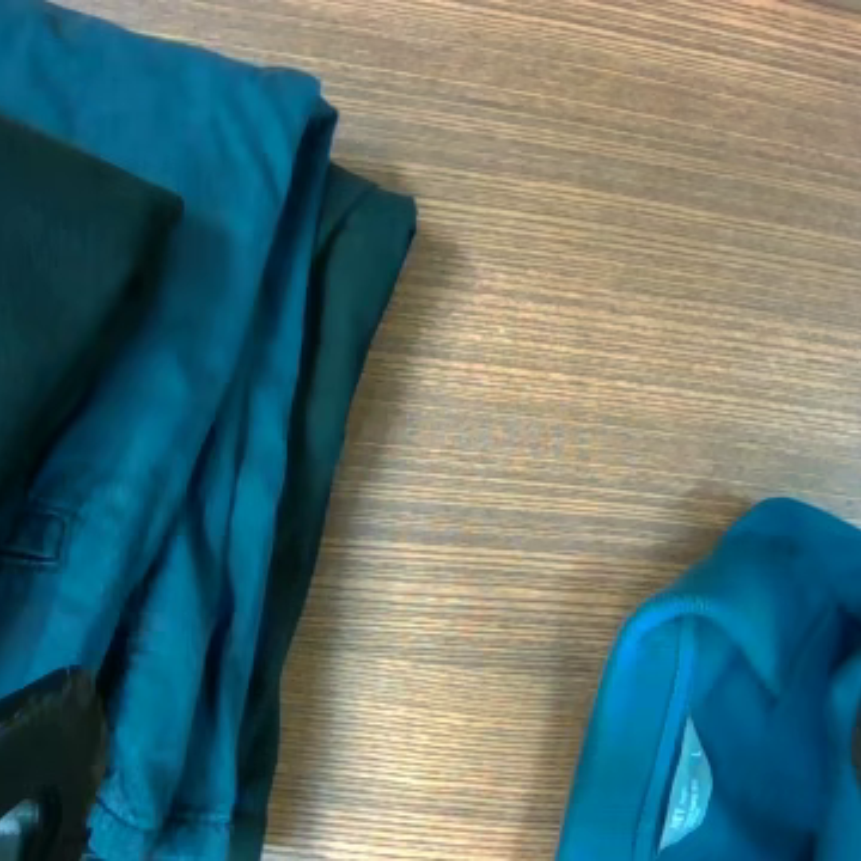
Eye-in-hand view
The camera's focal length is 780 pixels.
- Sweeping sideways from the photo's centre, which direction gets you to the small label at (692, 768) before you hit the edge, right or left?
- Right
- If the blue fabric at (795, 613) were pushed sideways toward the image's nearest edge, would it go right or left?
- Right
